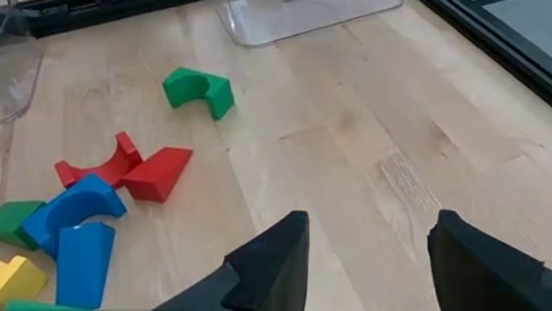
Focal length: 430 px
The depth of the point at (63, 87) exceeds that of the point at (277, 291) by seventeen inches.
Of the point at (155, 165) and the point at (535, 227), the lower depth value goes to the point at (535, 227).
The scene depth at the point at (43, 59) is twenty-one inches.
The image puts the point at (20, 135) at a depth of eighteen inches.
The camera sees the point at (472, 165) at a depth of thirteen inches.
